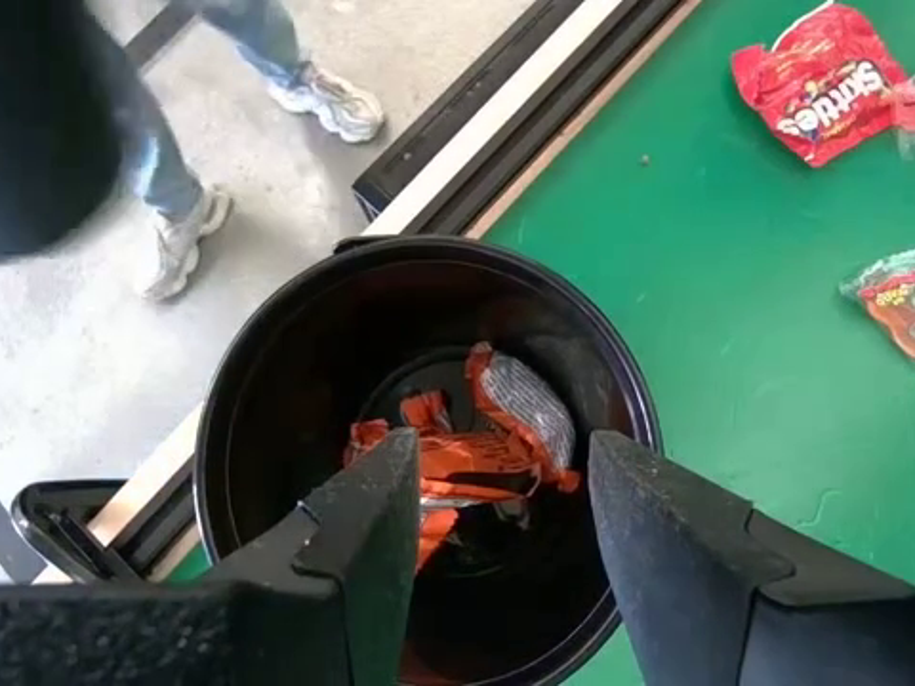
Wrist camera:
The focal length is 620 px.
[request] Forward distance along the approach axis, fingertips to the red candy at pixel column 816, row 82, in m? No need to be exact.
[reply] 0.23 meters
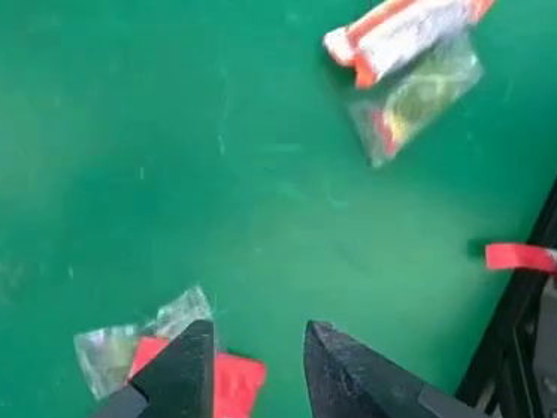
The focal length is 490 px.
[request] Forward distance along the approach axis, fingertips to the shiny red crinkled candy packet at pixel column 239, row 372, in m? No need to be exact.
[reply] 0.13 meters
